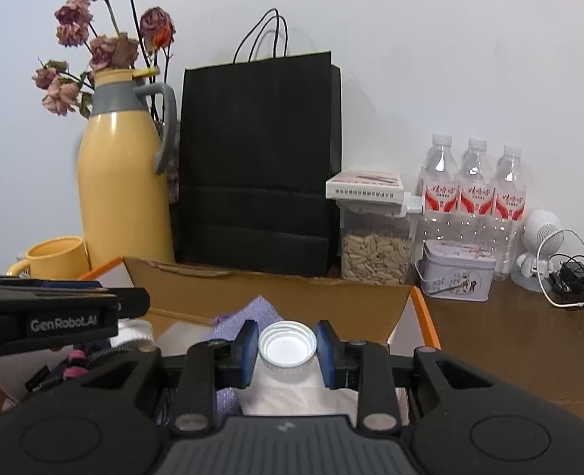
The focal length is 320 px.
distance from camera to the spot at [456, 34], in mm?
413 mm
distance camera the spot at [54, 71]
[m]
0.453 m
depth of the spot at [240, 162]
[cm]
47.2 cm
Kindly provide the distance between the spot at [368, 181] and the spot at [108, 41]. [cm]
44.4 cm
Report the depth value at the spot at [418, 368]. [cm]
8.1 cm
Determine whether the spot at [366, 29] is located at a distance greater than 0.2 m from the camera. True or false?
true
